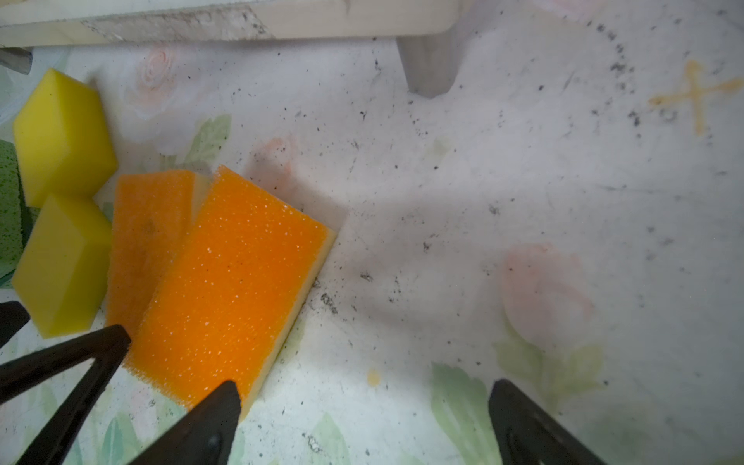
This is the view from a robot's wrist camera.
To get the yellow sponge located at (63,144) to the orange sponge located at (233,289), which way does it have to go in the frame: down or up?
Down

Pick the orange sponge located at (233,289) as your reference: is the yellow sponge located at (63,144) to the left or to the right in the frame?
Left

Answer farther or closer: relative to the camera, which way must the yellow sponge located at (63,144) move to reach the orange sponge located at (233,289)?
Closer

